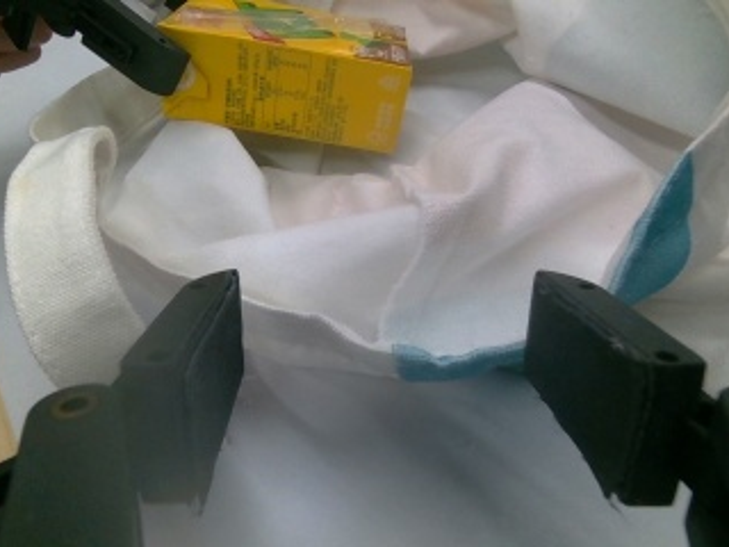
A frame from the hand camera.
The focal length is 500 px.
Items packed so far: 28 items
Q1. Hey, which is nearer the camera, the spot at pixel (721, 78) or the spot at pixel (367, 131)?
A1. The spot at pixel (721, 78)

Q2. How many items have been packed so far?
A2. 28 items

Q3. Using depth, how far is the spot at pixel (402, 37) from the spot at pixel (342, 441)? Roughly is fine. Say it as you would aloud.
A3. Seven inches

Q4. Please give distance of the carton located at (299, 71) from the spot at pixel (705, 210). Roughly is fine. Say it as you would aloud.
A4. Six inches

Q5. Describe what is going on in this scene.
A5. A white cloth bag with some blue on its edge lies open on a pale surface. A dark gripper at the top left is by a yellow carton over the bag. Two more dark gripper jaws stick into the view from the bottom left and right.

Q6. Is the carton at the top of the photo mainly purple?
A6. No, it is mainly yellow.

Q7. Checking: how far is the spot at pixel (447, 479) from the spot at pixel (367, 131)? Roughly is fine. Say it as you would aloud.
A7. Six inches

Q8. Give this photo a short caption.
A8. Yellow drink carton over a white cloth bag

